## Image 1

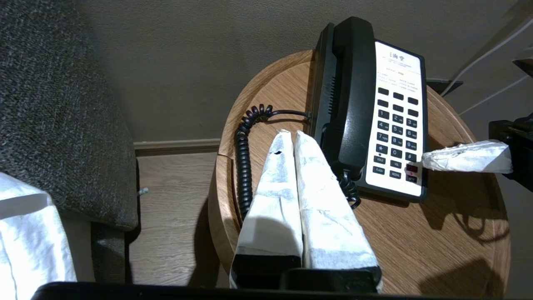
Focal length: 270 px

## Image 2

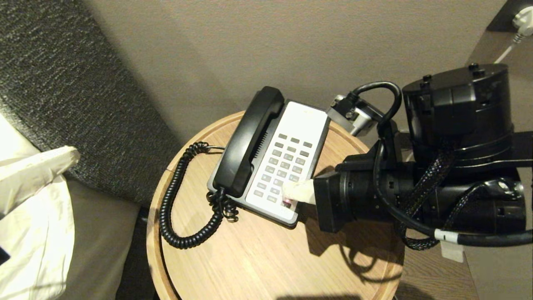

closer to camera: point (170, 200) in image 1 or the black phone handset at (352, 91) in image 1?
the black phone handset at (352, 91) in image 1
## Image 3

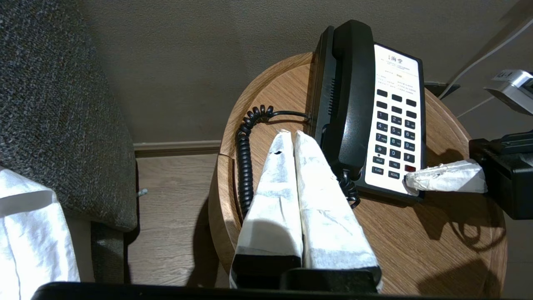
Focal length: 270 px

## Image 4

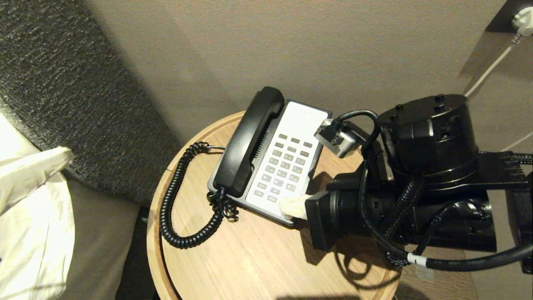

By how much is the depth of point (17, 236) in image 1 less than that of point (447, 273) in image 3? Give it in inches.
5.7 inches
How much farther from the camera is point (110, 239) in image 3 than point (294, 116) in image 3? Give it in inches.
roughly 8.8 inches
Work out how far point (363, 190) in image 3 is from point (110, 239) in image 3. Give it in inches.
roughly 21.0 inches
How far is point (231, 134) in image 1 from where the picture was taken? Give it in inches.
roughly 12.5 inches
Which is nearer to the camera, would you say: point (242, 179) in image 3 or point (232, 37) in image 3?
point (242, 179) in image 3
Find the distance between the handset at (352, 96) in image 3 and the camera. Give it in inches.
roughly 11.8 inches
